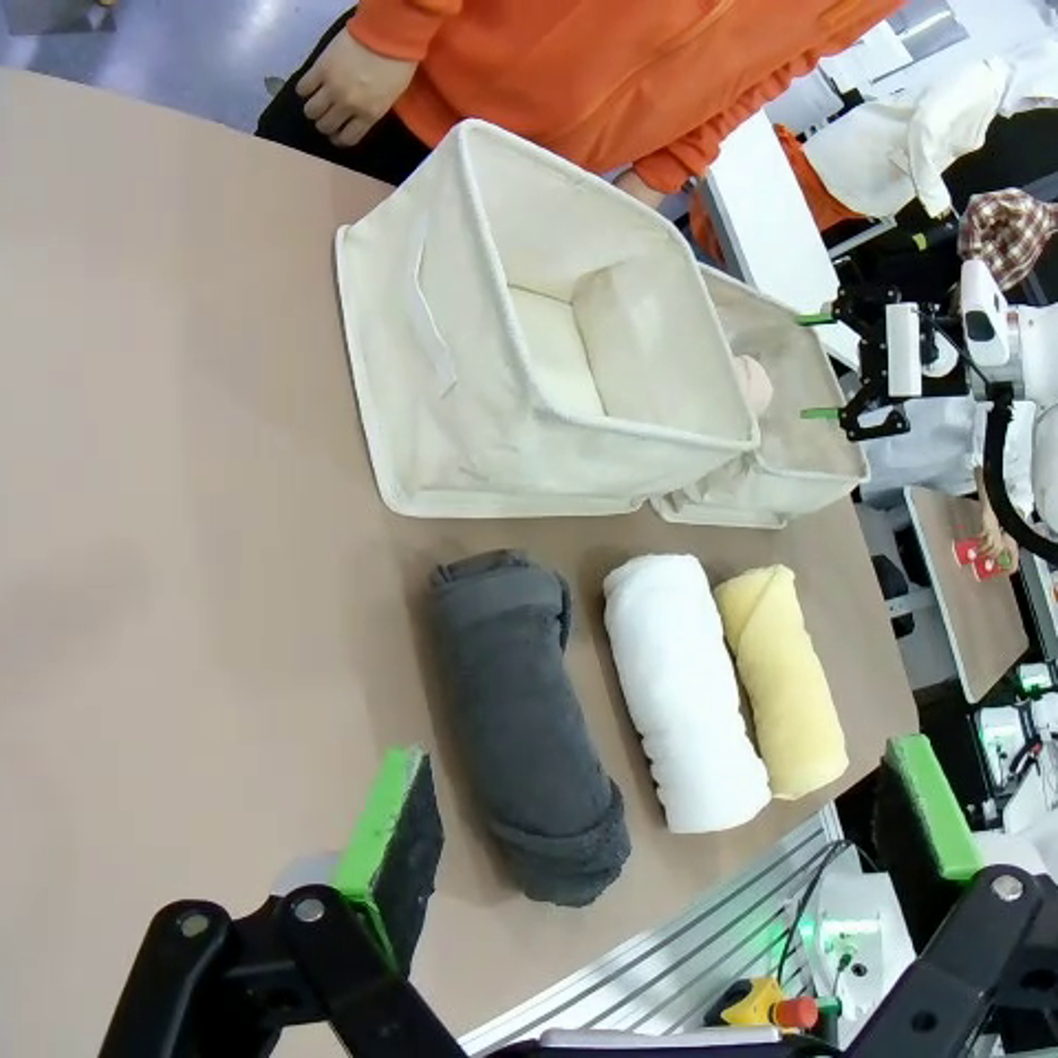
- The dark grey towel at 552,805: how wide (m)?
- The span of the dark grey towel at 552,805 from edge to edge is 0.074m.
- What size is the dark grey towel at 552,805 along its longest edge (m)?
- At full length, the dark grey towel at 552,805 measures close to 0.211m.
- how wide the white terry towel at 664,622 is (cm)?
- The white terry towel at 664,622 has a width of 8.3cm.
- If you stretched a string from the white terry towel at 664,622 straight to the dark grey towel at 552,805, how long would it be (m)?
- Taking depth into account, the white terry towel at 664,622 and the dark grey towel at 552,805 are 0.188m apart.
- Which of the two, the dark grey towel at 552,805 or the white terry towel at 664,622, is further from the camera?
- Between the dark grey towel at 552,805 and the white terry towel at 664,622, the object deeper in the scene is the white terry towel.
